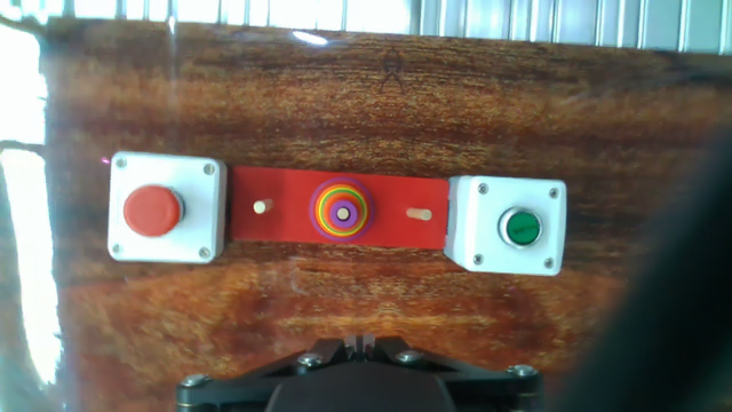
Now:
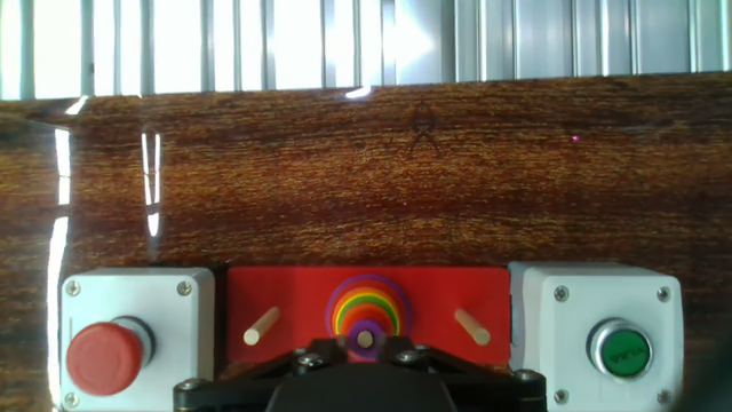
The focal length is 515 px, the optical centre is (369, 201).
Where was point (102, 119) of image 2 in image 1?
[133, 39]
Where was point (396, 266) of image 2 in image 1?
[364, 174]
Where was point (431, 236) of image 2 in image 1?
[393, 154]
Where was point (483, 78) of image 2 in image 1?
[440, 34]
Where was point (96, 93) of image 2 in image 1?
[128, 16]
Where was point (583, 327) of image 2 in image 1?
[497, 212]
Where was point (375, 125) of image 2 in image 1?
[355, 63]
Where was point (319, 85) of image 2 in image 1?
[312, 26]
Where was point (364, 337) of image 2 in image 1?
[342, 213]
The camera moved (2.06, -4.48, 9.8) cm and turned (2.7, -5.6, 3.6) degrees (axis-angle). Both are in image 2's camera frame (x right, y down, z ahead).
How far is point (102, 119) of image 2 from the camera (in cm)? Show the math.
Same point in image 1: (133, 39)
Lens distortion: small
Corrected for the turn = (133, 39) rotated by (-2.7, 5.6, -3.6) degrees = (186, 84)
Parallax in x = 186 − 102 = 84 px
Pixels from centre = 186 − 369 = -183 px
Depth = (focal length × move right − pixels from centre × move ahead) ÷ parallax = (515 × 2.06 − (-183) × 9.8) ÷ 84 = (1060.9 − (-1793.4)) ÷ 84 = 2854.3 ÷ 84 = 34.0 cm
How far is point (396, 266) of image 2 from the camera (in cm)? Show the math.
Same point in image 1: (364, 174)
Lens distortion: small
Corrected for the turn = (364, 174) rotated by (-2.7, 5.6, -3.6) degrees = (413, 197)
Parallax in y = 197 − 266 = -69 px
Pixels from centre = 197 − 201 = -4 px
Depth = (focal length × move down − pixels from centre × move ahead) ÷ parallax = (515 × (-4.48) − (-4) × 9.8) ÷ (-69) = (-2307.2 − (-39.2)) ÷ (-69) = -2268 ÷ (-69) = 32.9 cm
